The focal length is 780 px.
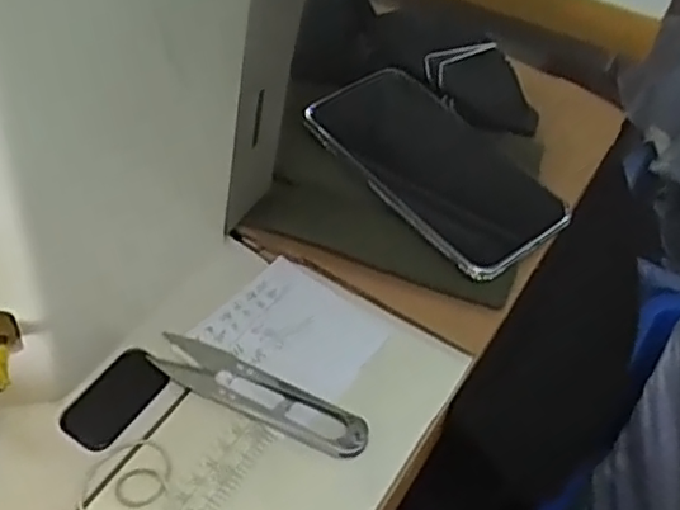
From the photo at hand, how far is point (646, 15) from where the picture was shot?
0.65 m

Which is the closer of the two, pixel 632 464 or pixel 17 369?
pixel 17 369

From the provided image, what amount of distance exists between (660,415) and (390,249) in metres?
0.28

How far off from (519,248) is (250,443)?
17.6cm

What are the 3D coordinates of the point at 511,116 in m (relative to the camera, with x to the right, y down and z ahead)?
(0.111, -0.090, 0.502)

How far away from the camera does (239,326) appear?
418mm

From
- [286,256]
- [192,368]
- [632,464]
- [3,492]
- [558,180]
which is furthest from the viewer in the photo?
[632,464]

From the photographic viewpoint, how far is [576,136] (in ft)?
1.68

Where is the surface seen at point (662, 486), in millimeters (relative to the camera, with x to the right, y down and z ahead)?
(235, 168, 558)

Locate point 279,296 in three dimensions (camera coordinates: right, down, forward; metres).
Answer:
(-0.033, 0.023, 0.431)

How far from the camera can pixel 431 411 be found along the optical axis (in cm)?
38.8

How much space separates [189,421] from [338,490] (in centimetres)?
7.9

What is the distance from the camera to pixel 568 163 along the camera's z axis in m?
0.51

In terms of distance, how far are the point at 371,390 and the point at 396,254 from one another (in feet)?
0.27

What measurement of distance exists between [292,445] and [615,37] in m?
0.50

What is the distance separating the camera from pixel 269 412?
383mm

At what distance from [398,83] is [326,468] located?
26.1 centimetres

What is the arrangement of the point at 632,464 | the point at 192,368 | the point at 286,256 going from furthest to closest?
the point at 632,464
the point at 286,256
the point at 192,368

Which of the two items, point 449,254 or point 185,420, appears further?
point 449,254

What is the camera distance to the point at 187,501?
0.36 meters

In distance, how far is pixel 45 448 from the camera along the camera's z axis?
366 millimetres

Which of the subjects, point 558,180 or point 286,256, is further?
point 558,180

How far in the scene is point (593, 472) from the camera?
686 mm
